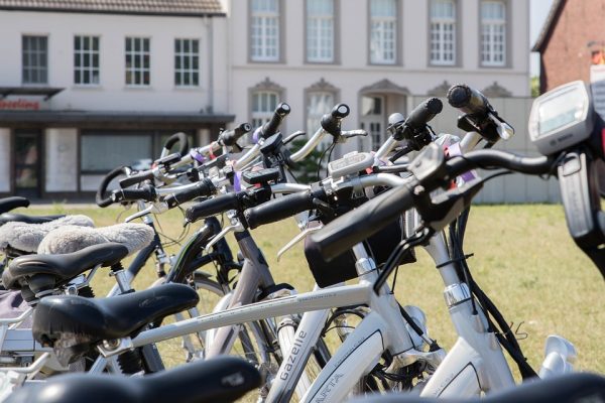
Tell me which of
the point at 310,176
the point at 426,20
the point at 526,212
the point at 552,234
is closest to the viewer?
the point at 552,234

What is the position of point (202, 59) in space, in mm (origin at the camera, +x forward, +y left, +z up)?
(41219, 3585, 5062)

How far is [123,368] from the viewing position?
3699 millimetres

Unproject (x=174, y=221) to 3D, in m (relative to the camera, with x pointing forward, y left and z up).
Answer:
(22.12, 2.45, -0.38)

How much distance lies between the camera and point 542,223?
2283 cm

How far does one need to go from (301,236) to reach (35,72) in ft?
125

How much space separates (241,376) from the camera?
1451 mm

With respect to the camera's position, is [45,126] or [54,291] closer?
[54,291]

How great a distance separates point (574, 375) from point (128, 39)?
4081 centimetres

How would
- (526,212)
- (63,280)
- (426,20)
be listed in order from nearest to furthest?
1. (63,280)
2. (526,212)
3. (426,20)

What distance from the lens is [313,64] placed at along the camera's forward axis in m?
42.5

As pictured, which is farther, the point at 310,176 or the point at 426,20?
the point at 426,20

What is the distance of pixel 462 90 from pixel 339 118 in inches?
58.8

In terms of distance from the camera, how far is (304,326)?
3.67 m

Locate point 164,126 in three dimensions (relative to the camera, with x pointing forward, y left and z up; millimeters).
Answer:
(40469, 4828, 2635)

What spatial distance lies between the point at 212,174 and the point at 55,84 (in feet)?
117

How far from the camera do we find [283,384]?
363cm

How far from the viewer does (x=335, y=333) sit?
4094 millimetres

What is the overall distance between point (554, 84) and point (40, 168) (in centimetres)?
1961

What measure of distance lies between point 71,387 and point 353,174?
81.1 inches

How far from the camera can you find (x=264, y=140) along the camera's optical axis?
16.2 ft

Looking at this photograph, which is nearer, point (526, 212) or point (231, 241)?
point (231, 241)

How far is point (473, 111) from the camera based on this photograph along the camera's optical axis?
299 cm
